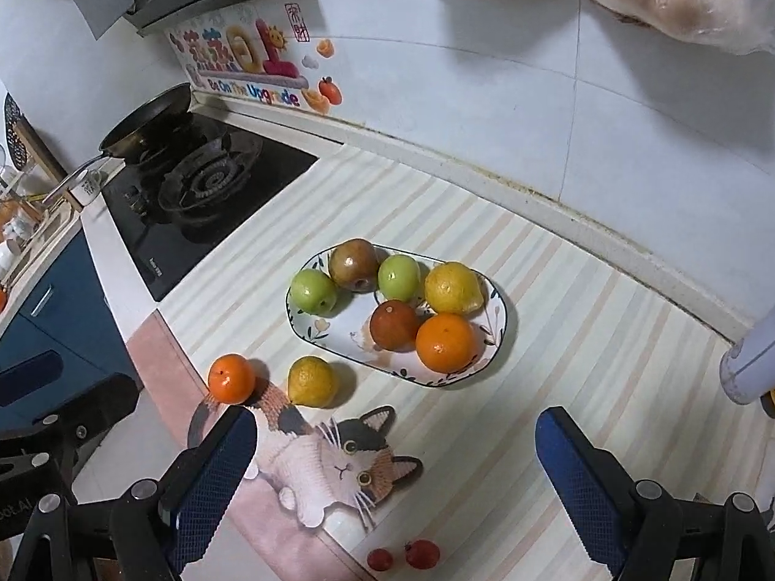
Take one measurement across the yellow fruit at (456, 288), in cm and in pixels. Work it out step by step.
Real size: about 6.4 cm
Edges: (424, 288), (481, 288)
Size in the image = 481 - 424 = 57 px
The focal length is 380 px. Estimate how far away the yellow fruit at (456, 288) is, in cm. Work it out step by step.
Distance = focal length * real size / size in the image = 380 * 6.4 / 57 = 42.7 cm
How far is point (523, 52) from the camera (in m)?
0.326
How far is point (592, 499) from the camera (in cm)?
7.3
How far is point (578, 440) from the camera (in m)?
0.090
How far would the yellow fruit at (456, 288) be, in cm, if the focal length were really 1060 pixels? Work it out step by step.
Distance = focal length * real size / size in the image = 1060 * 6.4 / 57 = 119.0 cm
